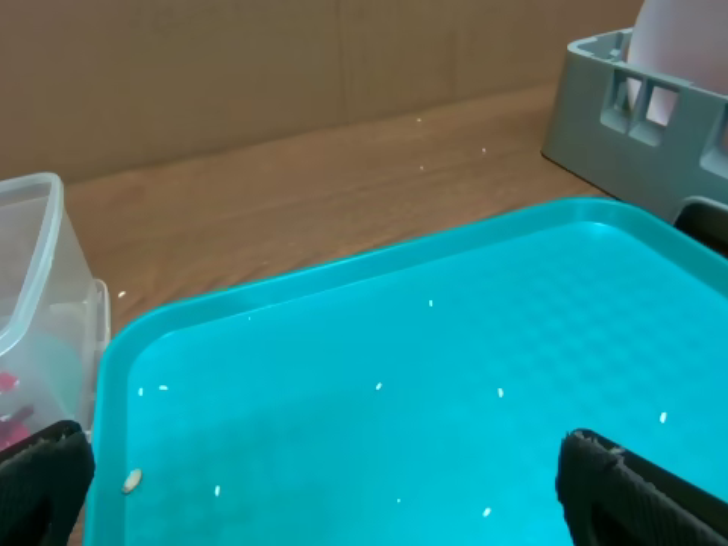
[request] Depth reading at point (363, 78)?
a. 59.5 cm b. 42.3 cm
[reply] a. 59.5 cm
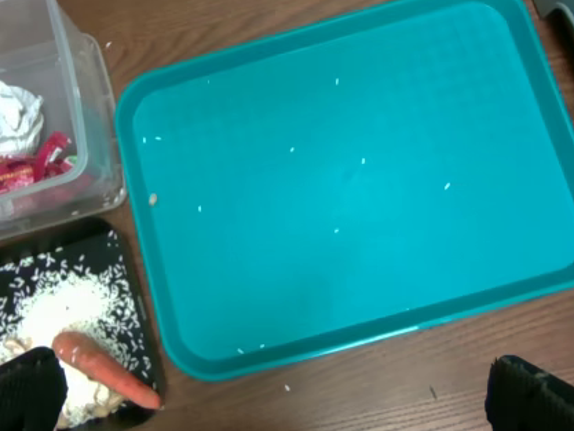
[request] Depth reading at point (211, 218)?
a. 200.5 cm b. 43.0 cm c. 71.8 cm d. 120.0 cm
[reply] b. 43.0 cm
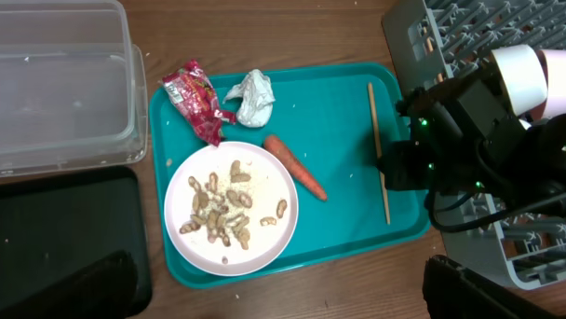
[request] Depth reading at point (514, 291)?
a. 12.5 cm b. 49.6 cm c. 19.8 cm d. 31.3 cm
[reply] b. 49.6 cm
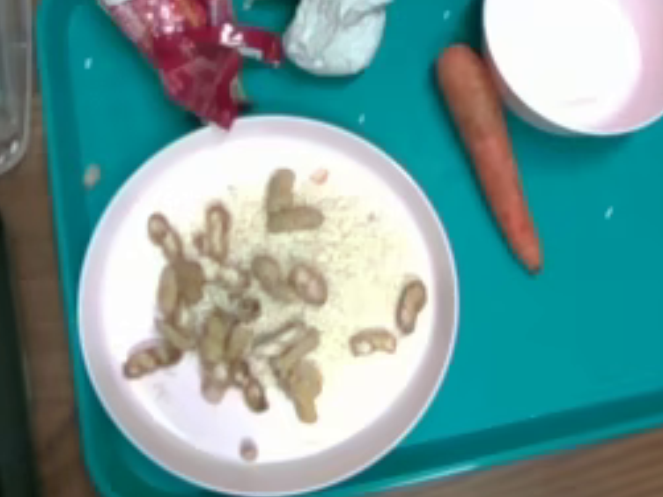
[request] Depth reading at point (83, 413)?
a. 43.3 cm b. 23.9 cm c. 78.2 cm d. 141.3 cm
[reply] a. 43.3 cm
